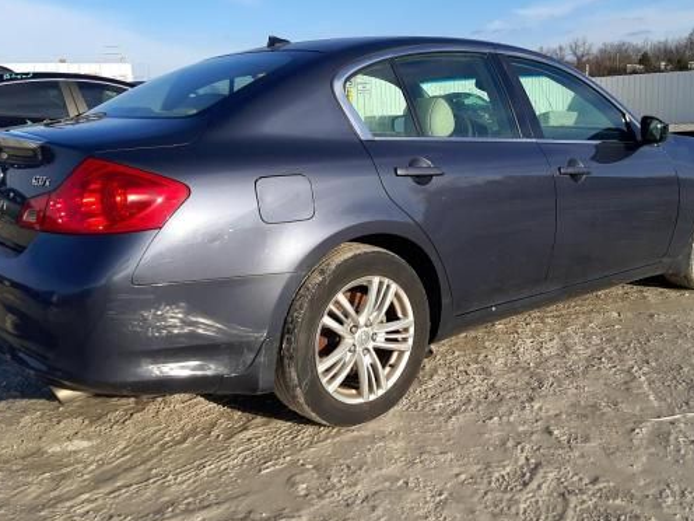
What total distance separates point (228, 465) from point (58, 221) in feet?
3.43

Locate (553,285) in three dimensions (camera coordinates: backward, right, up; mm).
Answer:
(-3636, 1022, -121)

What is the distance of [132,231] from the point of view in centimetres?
239

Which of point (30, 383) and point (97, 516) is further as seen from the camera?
point (30, 383)

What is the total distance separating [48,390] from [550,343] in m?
2.46

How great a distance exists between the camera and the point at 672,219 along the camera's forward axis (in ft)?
13.9

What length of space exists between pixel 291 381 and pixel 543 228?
1480mm

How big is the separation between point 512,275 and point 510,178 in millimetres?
447

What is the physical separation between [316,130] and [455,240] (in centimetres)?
77

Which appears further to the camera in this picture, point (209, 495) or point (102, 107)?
point (102, 107)

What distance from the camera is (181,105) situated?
3.01 meters

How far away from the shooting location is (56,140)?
263 centimetres

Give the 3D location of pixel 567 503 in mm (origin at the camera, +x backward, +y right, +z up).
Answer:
(-2380, 710, -781)

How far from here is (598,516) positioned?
2.31 metres

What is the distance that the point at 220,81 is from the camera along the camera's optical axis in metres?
3.14

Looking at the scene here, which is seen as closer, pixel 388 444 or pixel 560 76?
pixel 388 444

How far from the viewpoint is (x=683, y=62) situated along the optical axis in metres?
56.2

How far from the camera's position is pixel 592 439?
2798mm

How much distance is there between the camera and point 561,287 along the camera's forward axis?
12.1 ft

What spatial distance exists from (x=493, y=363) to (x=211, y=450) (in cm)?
146

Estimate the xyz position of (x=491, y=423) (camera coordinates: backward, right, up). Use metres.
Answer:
(-2.95, 0.58, -0.65)

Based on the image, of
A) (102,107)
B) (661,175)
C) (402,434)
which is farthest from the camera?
(661,175)

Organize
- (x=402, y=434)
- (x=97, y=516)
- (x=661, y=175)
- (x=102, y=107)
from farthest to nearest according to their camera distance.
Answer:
(x=661, y=175) > (x=102, y=107) > (x=402, y=434) > (x=97, y=516)
